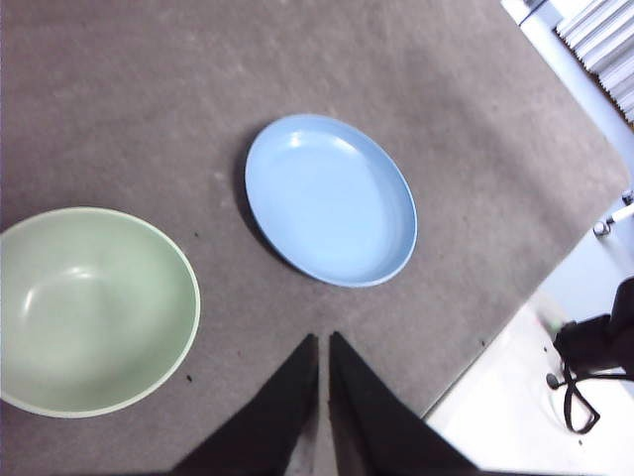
Relative to my fingertips, how far to the side is the bowl at pixel (89, 307)?
[A] left 17.7 centimetres [B] right 17.7 centimetres
[A]

How much more forward travel do the fingers need to be level with the bowl at pixel (89, 307)?
[A] 19.4 centimetres [B] 4.4 centimetres [C] 9.2 centimetres [D] 40.9 centimetres
[A]

How much more forward travel do the fingers need to be level with the plate at pixel (331, 198)?
[A] 24.5 centimetres [B] 36.5 centimetres
[B]

Lateral shift needed to align the end effector with the plate at pixel (331, 198)?
right 0.7 centimetres

